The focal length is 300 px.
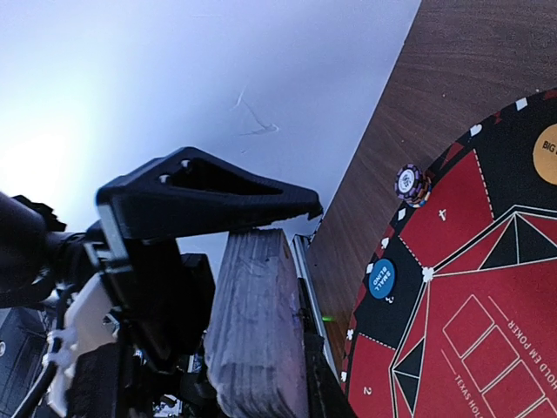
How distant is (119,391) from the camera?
0.238 ft

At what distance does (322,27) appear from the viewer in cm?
43.8

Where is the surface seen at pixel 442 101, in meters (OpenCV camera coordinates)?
(0.189, -0.124, 0.300)

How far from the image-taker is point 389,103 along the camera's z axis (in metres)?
0.414

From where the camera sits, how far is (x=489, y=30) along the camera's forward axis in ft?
0.756

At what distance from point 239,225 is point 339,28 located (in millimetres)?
468

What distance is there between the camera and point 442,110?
0.298 metres

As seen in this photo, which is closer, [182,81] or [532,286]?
[532,286]

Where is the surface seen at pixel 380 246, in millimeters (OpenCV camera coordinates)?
(123, 50, 356)

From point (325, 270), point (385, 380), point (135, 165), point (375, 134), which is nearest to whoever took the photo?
point (385, 380)

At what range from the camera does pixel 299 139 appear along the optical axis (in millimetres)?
544

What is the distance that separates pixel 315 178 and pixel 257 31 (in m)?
0.303

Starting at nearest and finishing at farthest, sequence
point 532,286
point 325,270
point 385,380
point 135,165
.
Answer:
point 532,286, point 385,380, point 325,270, point 135,165

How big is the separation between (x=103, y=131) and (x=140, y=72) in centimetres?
13.8

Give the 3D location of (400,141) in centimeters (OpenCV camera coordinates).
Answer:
(15.8, -8.7, 37.0)

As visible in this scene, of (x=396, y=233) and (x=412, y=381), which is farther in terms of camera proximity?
(x=396, y=233)

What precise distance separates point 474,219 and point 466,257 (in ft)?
0.115

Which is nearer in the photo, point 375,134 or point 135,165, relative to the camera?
point 375,134

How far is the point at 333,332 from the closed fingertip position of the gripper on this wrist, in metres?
0.352

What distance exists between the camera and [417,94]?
0.349 m

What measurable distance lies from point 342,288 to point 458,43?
37.3 cm

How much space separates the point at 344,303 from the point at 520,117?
32.8cm

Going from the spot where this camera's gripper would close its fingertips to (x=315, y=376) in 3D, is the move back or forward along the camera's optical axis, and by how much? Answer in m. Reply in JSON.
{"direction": "back", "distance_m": 0.022}

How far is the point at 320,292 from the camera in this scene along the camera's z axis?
0.483m

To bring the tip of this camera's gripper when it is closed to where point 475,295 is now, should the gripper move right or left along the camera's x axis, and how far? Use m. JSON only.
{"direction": "right", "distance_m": 0.162}

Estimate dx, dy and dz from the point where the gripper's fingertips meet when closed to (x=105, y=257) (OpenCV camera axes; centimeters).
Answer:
(-8.0, -3.2, 2.2)

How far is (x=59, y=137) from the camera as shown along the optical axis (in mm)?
471
